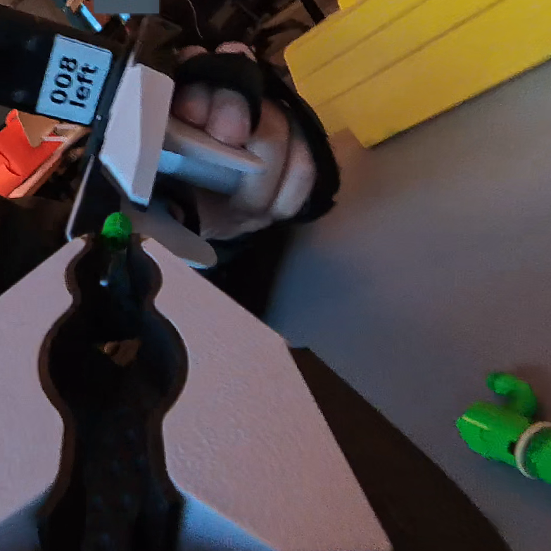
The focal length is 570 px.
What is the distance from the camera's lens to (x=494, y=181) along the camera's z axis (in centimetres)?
34.1

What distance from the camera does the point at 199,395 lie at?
8.6 cm

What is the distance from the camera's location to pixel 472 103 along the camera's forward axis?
16.80 inches

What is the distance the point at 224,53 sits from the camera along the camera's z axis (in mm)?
234

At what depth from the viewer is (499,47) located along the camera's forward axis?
40.5 cm

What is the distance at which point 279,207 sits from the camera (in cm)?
28.3

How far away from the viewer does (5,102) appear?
260 millimetres

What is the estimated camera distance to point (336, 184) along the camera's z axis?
319 millimetres

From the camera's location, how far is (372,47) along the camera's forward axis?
0.409 metres
